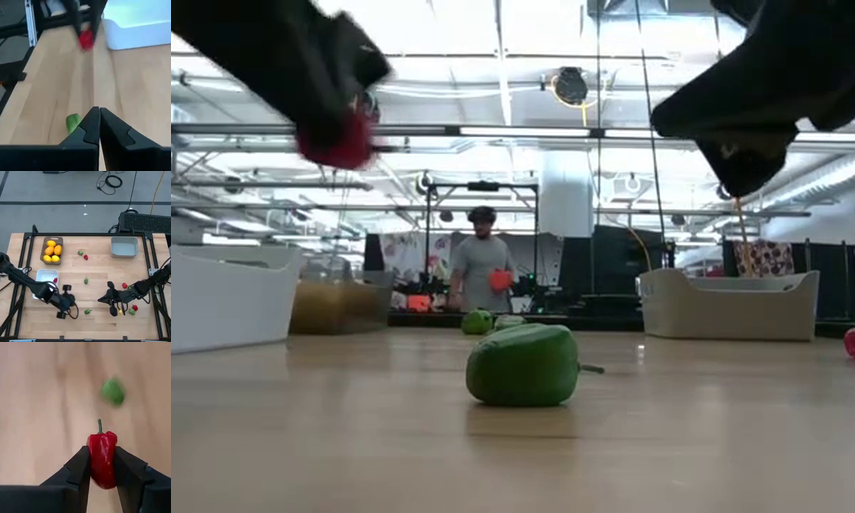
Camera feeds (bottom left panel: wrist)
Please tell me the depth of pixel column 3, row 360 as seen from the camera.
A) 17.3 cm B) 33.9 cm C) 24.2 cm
C

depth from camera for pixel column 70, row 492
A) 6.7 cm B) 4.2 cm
B

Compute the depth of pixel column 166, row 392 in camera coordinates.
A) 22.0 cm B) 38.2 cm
A

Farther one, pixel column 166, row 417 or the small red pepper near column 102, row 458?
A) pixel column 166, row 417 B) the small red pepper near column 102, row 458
A

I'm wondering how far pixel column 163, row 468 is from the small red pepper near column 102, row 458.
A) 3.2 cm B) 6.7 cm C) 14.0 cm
C

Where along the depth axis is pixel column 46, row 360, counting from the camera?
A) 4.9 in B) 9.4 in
B

